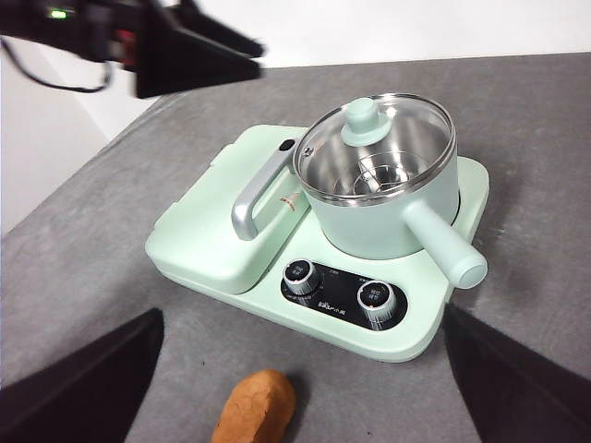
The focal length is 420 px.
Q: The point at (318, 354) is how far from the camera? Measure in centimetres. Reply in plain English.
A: The z-distance from the camera to the point at (318, 354) is 43.4 centimetres.
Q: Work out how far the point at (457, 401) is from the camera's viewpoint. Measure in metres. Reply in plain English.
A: From the lens, the point at (457, 401) is about 0.362 metres away.
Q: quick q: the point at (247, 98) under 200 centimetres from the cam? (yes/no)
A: Yes.
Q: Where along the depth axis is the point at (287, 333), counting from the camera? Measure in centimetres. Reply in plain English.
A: The z-distance from the camera to the point at (287, 333) is 46.3 centimetres.
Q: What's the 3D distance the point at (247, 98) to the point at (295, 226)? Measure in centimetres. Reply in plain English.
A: The point at (247, 98) and the point at (295, 226) sit about 49.5 centimetres from each other.
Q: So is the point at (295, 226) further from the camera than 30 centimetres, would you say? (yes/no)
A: Yes.
